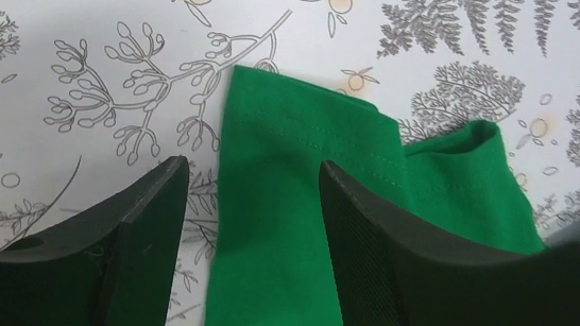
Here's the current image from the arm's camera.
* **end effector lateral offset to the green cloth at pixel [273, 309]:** 1 cm right
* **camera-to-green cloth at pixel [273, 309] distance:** 18 cm
